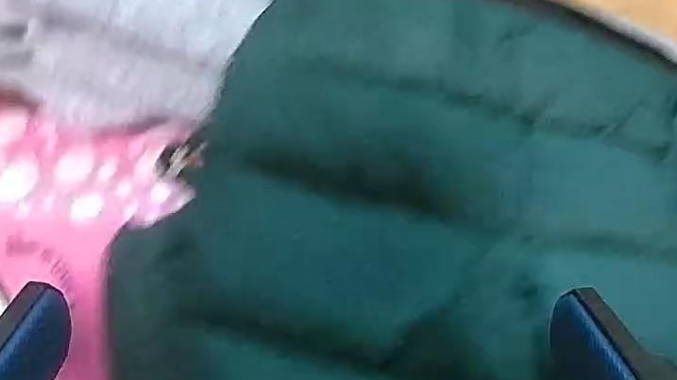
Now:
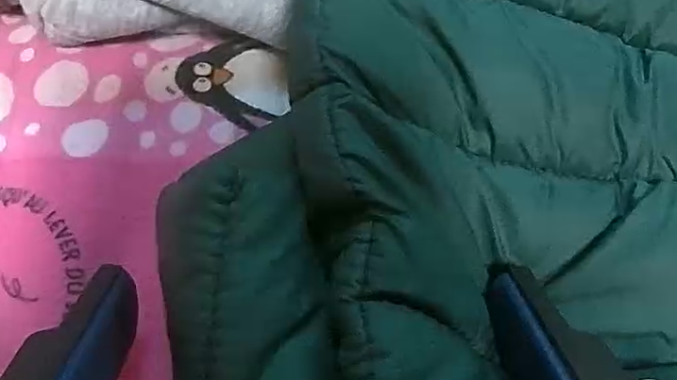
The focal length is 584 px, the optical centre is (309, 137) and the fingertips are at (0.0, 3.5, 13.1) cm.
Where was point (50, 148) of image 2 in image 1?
[62, 215]
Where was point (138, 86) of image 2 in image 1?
[129, 168]
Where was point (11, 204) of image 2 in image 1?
[31, 254]
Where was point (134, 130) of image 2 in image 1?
[122, 202]
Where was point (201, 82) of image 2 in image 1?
[176, 165]
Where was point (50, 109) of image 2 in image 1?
[64, 186]
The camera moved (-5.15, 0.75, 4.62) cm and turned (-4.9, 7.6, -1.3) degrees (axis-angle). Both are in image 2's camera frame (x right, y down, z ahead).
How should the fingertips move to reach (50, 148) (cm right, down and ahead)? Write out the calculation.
In image 1: (62, 215)
Lens distortion: too large to triangulate
Estimated depth: about 15.2 cm
Right of the camera: about -7.3 cm
Down from the camera: about 0.3 cm
Offset = (right, down, depth) - fingertips = (-7.3, 0.3, 15.2) - (0.0, 3.5, 13.1) = (-7.3, -3.2, 2.1) cm
If I closed now, would that point be between the fingertips? no
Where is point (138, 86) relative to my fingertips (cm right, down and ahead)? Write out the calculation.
In image 1: (129, 168)
Lens distortion: small
Corrected for the turn = (129, 168) rotated by (4.9, -7.6, 1.3) degrees = (40, 113)
Shift in x = 40 - 138 = -98 px
Pixels from centre = 40 - 309 = -269 px
Depth = (focal length * move right - pixels from centre * move ahead) / shift = (584 * (-5.15) - (-269) * 4.62) / (-98) = (-3007.6 - (-1242.78)) / (-98) = -1764.82 / (-98) = 18.0 cm
Right of the camera: about -5.5 cm
Down from the camera: about -1.6 cm
Offset = (right, down, depth) - fingertips = (-5.5, -1.6, 18.0) - (0.0, 3.5, 13.1) = (-5.5, -5.1, 4.9) cm
If I closed now, would that point be between the fingertips? no
